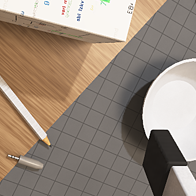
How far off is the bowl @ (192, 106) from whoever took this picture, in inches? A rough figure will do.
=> The camera is 15 in from the bowl @ (192, 106).
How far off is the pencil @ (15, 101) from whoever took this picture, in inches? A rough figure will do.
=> The camera is 11 in from the pencil @ (15, 101).
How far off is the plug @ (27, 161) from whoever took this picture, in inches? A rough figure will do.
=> The camera is 12 in from the plug @ (27, 161).
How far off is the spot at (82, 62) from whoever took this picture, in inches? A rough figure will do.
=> The camera is 12 in from the spot at (82, 62).
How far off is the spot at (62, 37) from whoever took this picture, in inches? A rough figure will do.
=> The camera is 12 in from the spot at (62, 37).
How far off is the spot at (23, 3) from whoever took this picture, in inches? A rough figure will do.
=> The camera is 8 in from the spot at (23, 3).
